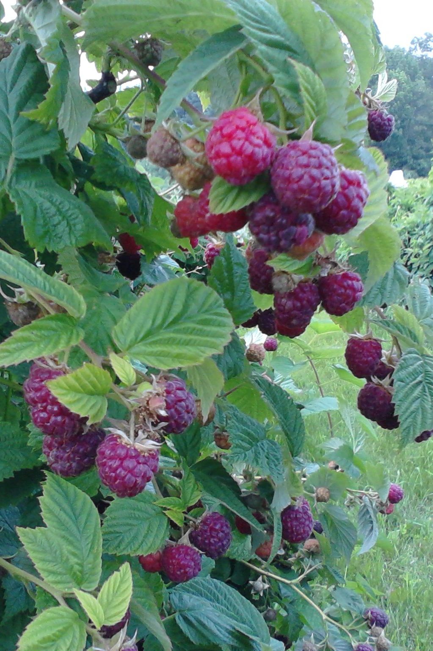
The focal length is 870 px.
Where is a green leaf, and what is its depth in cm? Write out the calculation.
Position in the image: (174, 325)
Endpoints: (114, 339), (227, 313)
Size in pixels = sqrt((227 - 114)^2 + (339 - 313)^2) = 116 px
Physical size ≈ 3.7 cm
Distance from the camera = focal length * physical size / size in pixels = 870 * 3.7 / 116 = 27.8 cm
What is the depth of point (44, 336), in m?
0.264
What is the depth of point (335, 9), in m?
0.264
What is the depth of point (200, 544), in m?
0.368
